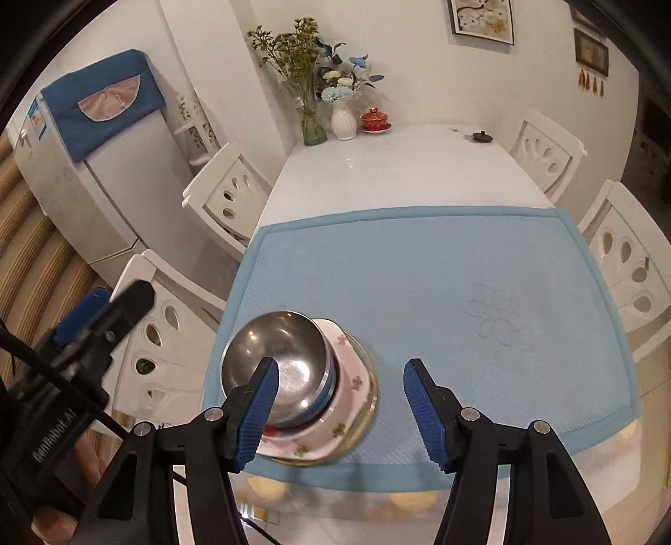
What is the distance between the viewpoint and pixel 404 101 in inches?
30.08

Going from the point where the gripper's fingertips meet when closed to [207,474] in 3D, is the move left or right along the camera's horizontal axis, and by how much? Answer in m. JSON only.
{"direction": "left", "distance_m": 0.036}

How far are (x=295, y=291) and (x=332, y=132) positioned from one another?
2.509 feet

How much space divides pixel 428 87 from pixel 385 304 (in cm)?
90.8

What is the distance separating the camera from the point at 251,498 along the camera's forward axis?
0.257m

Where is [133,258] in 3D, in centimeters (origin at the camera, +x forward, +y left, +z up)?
(37.2, 38.7, 7.4)

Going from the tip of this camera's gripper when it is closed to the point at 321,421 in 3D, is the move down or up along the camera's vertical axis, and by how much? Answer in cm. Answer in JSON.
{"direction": "down", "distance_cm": 7.8}

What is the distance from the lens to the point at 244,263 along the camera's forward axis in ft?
1.675

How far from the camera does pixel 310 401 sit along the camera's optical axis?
21.2 centimetres

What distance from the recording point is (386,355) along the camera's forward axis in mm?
343

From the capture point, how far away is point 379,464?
0.856 feet

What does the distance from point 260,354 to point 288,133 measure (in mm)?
887

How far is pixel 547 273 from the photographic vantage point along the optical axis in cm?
35.0

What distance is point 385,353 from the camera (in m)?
0.346

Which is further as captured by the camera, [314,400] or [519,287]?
[519,287]

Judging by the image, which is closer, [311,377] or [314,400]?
[314,400]

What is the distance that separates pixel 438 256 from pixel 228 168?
0.624 m

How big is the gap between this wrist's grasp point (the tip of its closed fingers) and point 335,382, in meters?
0.118

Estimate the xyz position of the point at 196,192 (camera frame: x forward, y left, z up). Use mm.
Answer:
(512, 337, 249)

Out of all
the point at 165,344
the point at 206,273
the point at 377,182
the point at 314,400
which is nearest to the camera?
the point at 314,400

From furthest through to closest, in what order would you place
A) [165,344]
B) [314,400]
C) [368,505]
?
[165,344], [368,505], [314,400]

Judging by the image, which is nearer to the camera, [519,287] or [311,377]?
[311,377]

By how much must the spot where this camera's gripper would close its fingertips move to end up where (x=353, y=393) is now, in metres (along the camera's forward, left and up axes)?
(0.151, -0.016, -0.074)

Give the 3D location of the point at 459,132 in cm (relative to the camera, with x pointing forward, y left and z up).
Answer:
(75.5, -46.2, 62.5)

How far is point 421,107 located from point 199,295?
1.009m

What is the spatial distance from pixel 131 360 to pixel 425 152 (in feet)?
2.983

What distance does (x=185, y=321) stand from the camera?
0.471 metres
